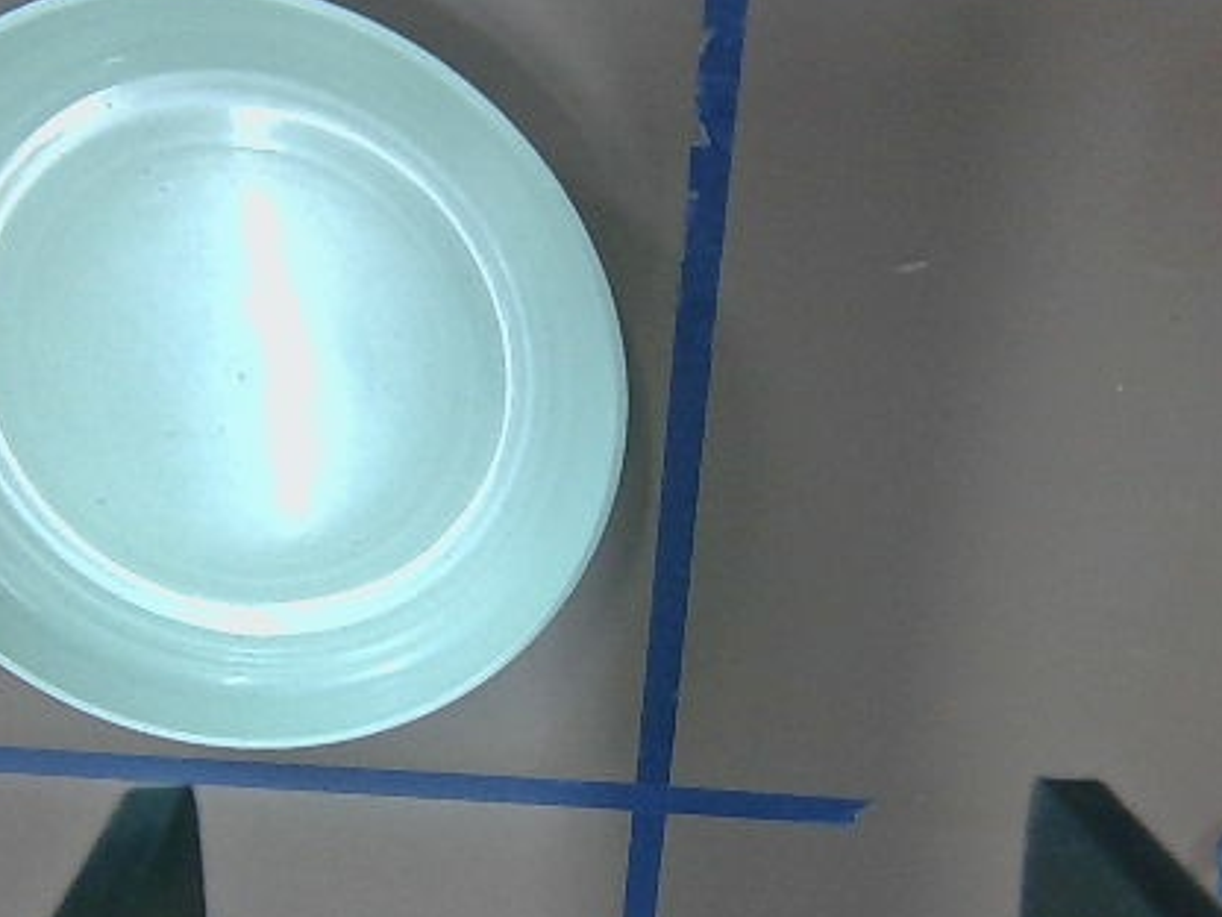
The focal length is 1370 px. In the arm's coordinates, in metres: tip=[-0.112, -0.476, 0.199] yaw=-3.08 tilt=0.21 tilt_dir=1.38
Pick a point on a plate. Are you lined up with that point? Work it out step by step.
Plate: at (224, 354)
Where the gripper would land: (613, 344)
Offset right in the image ~ -0.098 m
Offset up in the image ~ -0.007 m
Image right, in the arm's axes = (cos(yaw), sin(yaw)) = (cos(-3.08), sin(-3.08)) = (-0.998, -0.062)
Image up, in the arm's axes = (-sin(yaw), cos(yaw)) = (0.062, -0.998)
Move = offset right * image right + offset up * image up = -0.098 * (-0.998, -0.062) + (-0.007) * (0.062, -0.998) = (0.097, 0.013) m
New position = tip + move = (-0.112, -0.476) + (0.097, 0.013) = (-0.015, -0.463) m
Length of the move = sqrt(0.097**2 + 0.013**2) = 0.098 m
Lined up (within 0.02 m)? 0.098 >= 0.02, so no
